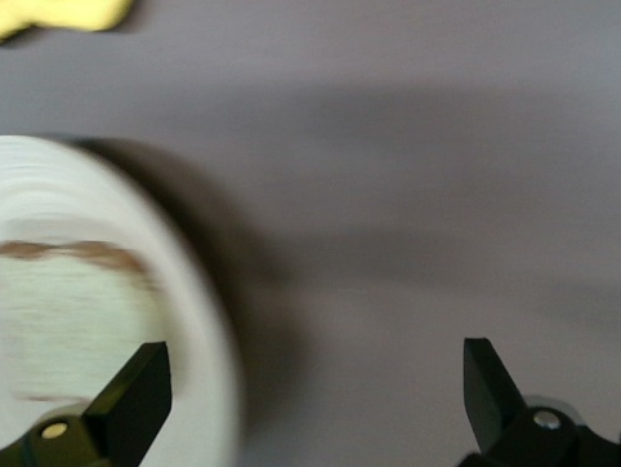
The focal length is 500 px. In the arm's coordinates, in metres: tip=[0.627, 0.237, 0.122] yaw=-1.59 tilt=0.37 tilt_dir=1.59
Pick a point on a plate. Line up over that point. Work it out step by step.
Plate: at (200, 301)
Where the gripper would land: (406, 249)
Gap right in the picture ~ -0.122 m
Gap up in the picture ~ -0.037 m
Picture right, in the arm's axes = (cos(yaw), sin(yaw)) = (cos(-1.59), sin(-1.59)) = (-0.019, -1.000)
Picture up, in the arm's axes = (-sin(yaw), cos(yaw)) = (1.000, -0.019)
Move = gap right * picture right + gap up * picture up = -0.122 * (-0.019, -1.000) + (-0.037) * (1.000, -0.019) = (-0.035, 0.123) m
Target = tip + move = (0.627, 0.237) + (-0.035, 0.123) = (0.592, 0.360) m
Distance to move = sqrt((-0.035)**2 + 0.123**2) = 0.128 m
Lined up to begin with (within 0.02 m)? 0.128 >= 0.02, so no
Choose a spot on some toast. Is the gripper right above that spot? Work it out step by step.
Toast: at (65, 320)
Where the gripper would land: (406, 249)
Gap right in the picture ~ -0.254 m
Gap up in the picture ~ -0.075 m
Picture right, in the arm's axes = (cos(yaw), sin(yaw)) = (cos(-1.59), sin(-1.59)) = (-0.019, -1.000)
Picture up, in the arm's axes = (-sin(yaw), cos(yaw)) = (1.000, -0.019)
Move = gap right * picture right + gap up * picture up = -0.254 * (-0.019, -1.000) + (-0.075) * (1.000, -0.019) = (-0.070, 0.255) m
Target = tip + move = (0.627, 0.237) + (-0.070, 0.255) = (0.557, 0.492) m
Distance to move = sqrt((-0.070)**2 + 0.255**2) = 0.264 m
Lined up (within 0.02 m)? 0.264 >= 0.02, so no
